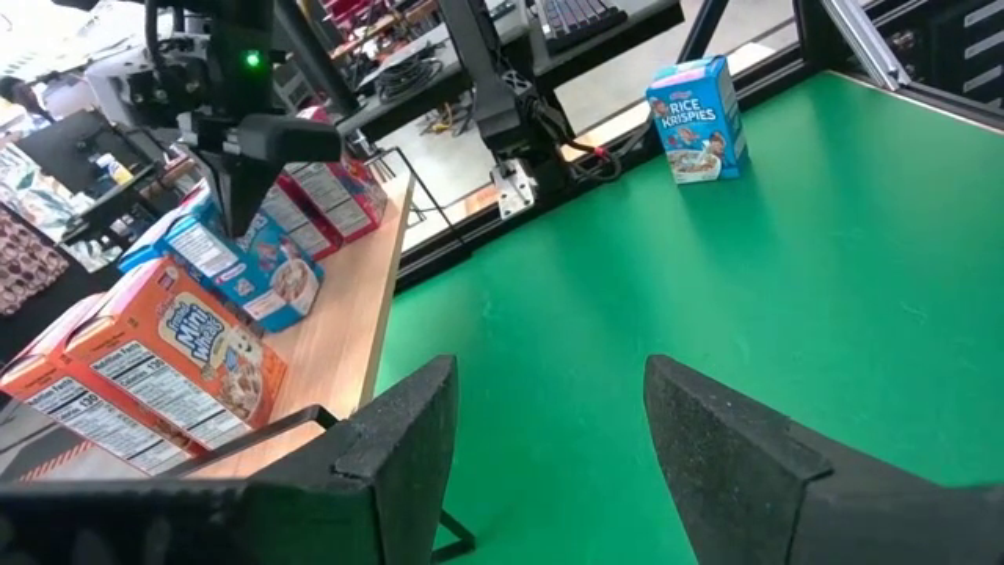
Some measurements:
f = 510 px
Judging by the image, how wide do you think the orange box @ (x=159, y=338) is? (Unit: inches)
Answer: 3.1 in
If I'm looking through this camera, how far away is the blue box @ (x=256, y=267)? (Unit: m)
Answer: 0.424 m
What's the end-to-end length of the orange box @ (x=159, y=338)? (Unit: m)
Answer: 0.127 m
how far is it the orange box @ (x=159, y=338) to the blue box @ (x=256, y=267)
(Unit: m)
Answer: 0.125 m
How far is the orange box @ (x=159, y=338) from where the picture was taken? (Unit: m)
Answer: 0.308 m
